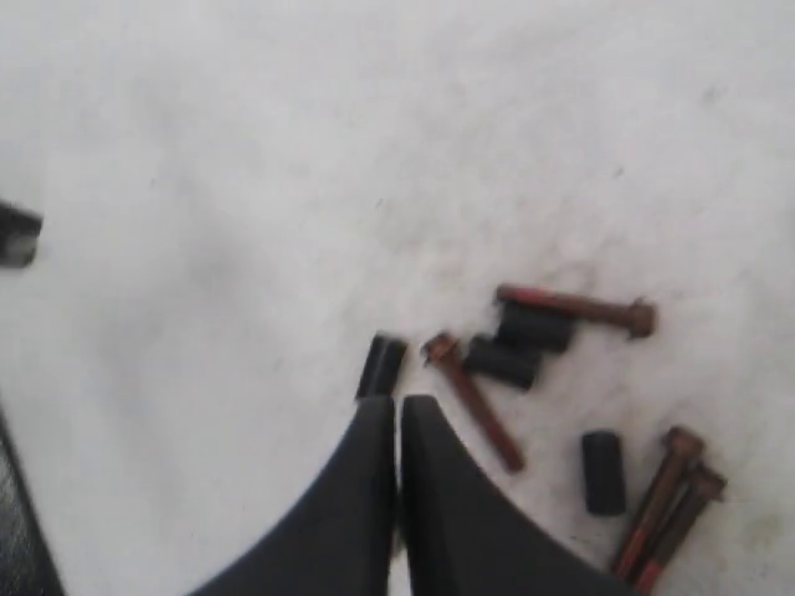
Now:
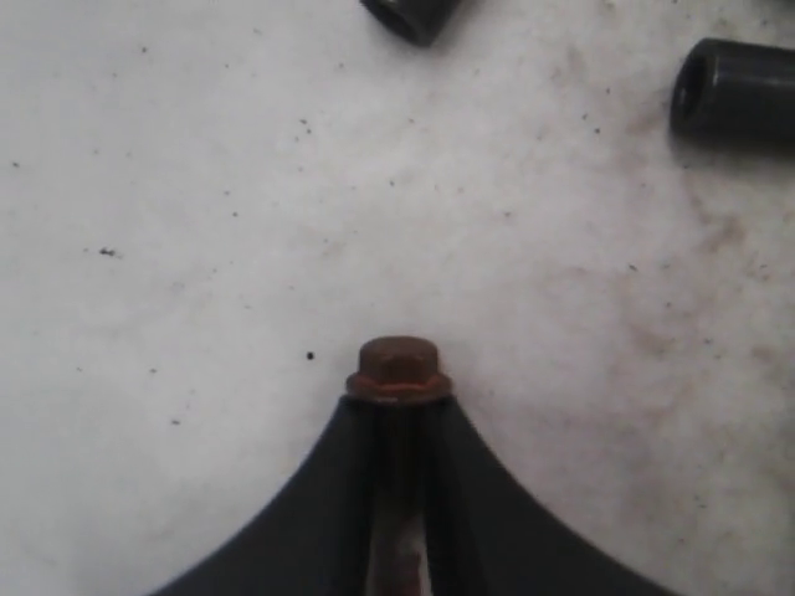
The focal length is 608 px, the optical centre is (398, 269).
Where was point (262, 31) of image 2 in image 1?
[327, 413]
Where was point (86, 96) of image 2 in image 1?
[269, 458]
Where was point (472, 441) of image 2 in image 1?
on the gripper
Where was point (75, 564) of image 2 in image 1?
out of view
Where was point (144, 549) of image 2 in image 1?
out of view
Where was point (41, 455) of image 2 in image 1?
out of view
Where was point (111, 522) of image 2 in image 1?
out of view
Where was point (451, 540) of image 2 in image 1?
on the gripper
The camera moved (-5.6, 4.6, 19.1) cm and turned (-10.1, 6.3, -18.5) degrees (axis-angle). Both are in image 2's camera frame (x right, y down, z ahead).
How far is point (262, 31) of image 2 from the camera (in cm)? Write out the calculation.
In image 1: (327, 413)
Lens distortion: small
With the camera's turn undone = (327, 413) rotated by (10.1, -6.3, 18.5) degrees = (236, 266)
Disparity in y = 266 - 31 = 235 px
Pixels from centre = 266 - 269 = -3 px
Depth = (focal length · move down - pixels from centre · move ahead) / disparity = (608 · 4.6 - (-3) · 19.1) / 235 = (2796.8 - (-57.3)) / 235 = 2854.1 / 235 = 12.1 cm
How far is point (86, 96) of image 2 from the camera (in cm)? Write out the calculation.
In image 1: (269, 458)
Lens distortion: small
With the camera's turn undone = (269, 458) rotated by (10.1, -6.3, 18.5) degrees = (166, 291)
Disparity in y = 291 - 96 = 195 px
Pixels from centre = 291 - 269 = 22 px
Depth = (focal length · move down - pixels from centre · move ahead) / disparity = (608 · 4.6 - 22 · 19.1) / 195 = (2796.8 - 420.2) / 195 = 2376.6 / 195 = 12.2 cm
